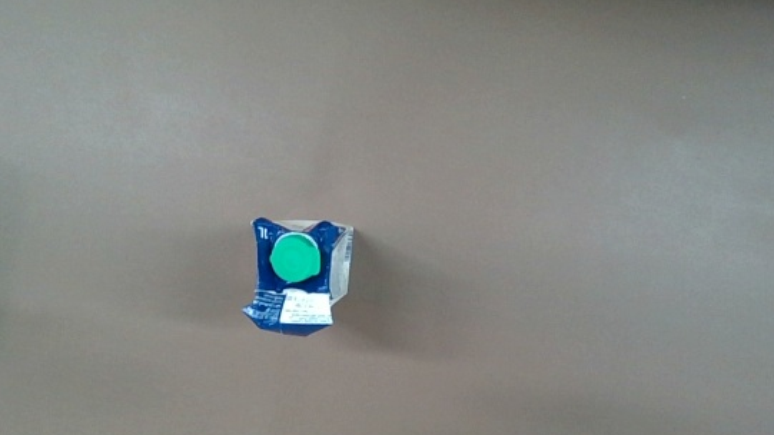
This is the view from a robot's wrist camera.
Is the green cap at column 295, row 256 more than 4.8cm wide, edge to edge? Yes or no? No.
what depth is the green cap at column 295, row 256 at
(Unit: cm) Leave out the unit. 37.7
